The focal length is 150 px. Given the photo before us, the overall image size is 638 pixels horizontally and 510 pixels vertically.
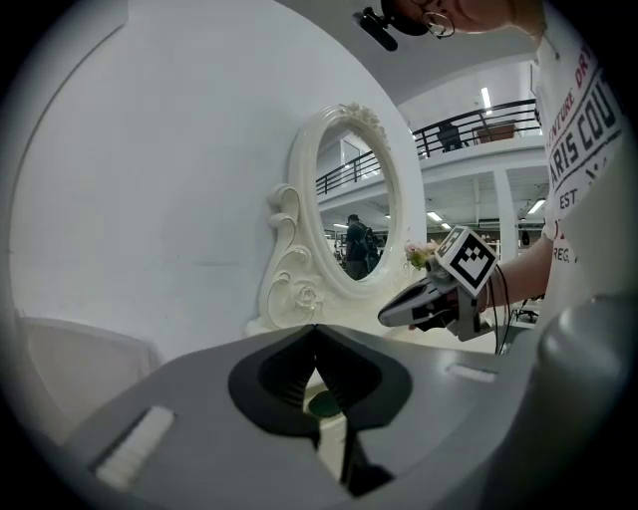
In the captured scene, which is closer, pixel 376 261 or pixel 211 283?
pixel 211 283

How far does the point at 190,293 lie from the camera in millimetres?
233

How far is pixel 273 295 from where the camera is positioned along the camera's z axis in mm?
286

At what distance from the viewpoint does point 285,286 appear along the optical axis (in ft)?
1.00

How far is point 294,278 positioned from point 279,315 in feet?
0.27

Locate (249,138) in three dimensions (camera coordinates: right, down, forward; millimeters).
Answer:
(-155, -265, 283)

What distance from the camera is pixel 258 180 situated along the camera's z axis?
304mm

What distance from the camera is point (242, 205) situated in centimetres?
28.9

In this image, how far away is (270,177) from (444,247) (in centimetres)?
36.7

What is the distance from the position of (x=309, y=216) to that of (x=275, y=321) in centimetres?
23.1

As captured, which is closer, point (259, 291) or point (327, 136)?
point (259, 291)

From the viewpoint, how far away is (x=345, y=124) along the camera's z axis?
42.0cm

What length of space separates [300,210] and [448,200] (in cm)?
450.0

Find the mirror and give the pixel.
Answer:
(350,213)

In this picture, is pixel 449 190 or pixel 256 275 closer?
pixel 256 275

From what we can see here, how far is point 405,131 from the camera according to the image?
82.4 cm

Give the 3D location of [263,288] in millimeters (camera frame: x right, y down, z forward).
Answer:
(-107, 72, 291)

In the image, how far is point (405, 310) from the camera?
19.6 centimetres
